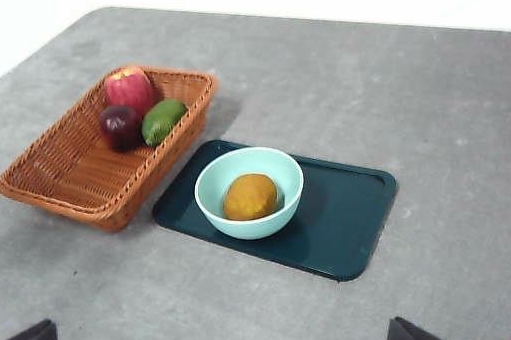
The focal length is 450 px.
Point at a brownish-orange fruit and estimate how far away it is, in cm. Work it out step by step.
Location: (251, 196)
Edge pixels: (225, 197), (277, 197)
Apparent size = 277 - 225 = 52 px
Physical size ≈ 5.8 cm
Distance from the camera = focal length × physical size / apparent size = 450 × 5.8 / 52 = 50.2 cm
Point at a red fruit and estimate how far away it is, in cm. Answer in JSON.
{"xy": [131, 89], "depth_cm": 64.6}
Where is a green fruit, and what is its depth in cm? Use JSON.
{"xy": [162, 119], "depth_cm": 60.6}
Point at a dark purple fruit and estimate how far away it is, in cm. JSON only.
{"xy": [121, 124], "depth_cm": 61.1}
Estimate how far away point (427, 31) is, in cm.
73.0
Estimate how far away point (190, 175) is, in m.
0.60
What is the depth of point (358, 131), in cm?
60.4
